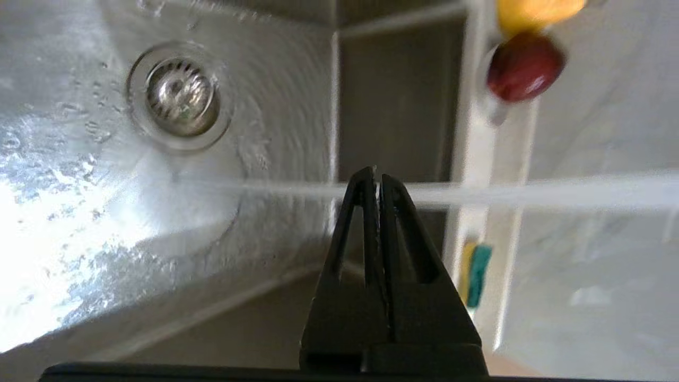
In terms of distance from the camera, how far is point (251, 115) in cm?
48.4

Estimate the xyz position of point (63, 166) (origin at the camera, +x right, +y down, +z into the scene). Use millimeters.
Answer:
(-272, -29, 336)

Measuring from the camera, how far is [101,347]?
15.31 inches

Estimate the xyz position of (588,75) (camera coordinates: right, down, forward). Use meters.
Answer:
(0.329, -0.160, 0.454)

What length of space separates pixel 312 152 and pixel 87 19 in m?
0.332

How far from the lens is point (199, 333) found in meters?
0.438

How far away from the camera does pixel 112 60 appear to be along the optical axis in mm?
348

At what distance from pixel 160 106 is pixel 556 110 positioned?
0.518 m

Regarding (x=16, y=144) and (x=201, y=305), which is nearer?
(x=16, y=144)

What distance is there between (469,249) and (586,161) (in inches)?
7.86

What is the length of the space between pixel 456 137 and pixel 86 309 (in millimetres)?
480

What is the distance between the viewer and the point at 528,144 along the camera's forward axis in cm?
51.1

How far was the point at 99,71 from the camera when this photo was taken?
0.343 metres

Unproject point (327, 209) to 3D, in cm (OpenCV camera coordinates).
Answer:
(-2.4, 2.4, 63.1)

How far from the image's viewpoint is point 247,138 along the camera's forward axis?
48.6cm

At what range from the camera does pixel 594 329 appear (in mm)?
493

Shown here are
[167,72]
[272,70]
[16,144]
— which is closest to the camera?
[16,144]

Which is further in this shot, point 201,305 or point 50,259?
point 201,305

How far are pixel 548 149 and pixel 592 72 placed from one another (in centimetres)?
11.0

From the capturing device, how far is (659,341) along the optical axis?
44.7 centimetres

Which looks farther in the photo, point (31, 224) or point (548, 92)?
point (548, 92)

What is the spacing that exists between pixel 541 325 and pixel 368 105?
44.1 centimetres

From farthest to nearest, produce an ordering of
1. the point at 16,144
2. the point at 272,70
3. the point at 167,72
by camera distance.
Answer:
the point at 272,70
the point at 167,72
the point at 16,144
